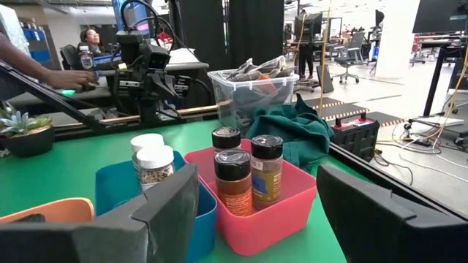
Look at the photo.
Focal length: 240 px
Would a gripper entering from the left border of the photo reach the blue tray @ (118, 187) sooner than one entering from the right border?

yes

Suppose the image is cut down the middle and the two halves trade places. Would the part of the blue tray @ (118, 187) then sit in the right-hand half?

yes

